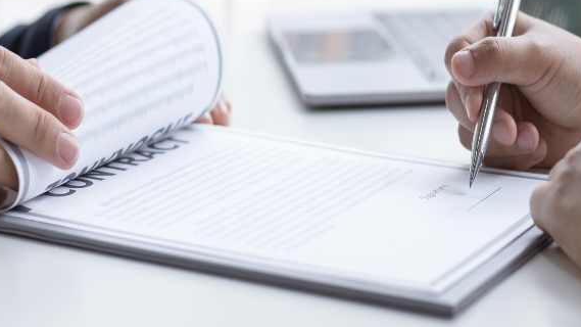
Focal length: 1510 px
distance the silver pen near (500,32) and the white paper near (298,207)
(Unit: cm)

16.2

the laptop keyboard further than 300 cm from cam

No.

Is distance camera to the white paper near (298,207) smaller than 30 cm?

No.

I'd like to know the distance between the contract document near (249,182) and the laptop keyboard near (428,36). (Unit: cm)

34.2

Distance of the contract document near (249,182) from the lens? (Unit: cm)

80.3

